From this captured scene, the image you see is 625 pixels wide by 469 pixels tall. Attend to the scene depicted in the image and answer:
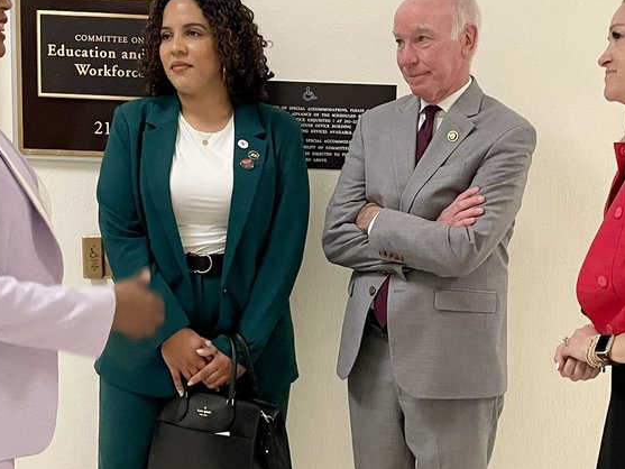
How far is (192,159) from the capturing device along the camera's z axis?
2881 millimetres

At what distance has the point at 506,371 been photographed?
2838 mm

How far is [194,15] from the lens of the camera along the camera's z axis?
2.86 m

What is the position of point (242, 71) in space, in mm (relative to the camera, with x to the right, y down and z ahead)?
(-178, -421, 2922)

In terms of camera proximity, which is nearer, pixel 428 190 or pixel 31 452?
pixel 31 452

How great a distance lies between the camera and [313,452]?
3.29 meters

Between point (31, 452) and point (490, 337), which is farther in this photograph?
point (490, 337)

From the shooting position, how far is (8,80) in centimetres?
323

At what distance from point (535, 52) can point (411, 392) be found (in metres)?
1.09

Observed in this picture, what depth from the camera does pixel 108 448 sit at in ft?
9.46

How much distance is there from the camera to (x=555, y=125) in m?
3.19

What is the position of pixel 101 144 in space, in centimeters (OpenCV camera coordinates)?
(-60, -26, 324)

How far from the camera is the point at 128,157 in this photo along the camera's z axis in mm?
2870

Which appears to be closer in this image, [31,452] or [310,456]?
[31,452]

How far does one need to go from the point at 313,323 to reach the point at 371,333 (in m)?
0.40

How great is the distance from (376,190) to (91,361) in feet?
3.37

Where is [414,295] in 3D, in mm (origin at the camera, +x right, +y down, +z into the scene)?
(255, 152, 2733)

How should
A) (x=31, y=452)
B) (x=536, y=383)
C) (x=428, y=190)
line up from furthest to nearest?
1. (x=536, y=383)
2. (x=428, y=190)
3. (x=31, y=452)

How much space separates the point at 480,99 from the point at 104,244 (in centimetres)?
103

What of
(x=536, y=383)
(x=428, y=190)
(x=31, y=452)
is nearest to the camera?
(x=31, y=452)

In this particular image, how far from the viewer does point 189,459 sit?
271cm

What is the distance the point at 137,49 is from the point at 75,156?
1.15 ft

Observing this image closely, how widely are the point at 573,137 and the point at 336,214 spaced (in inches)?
31.4
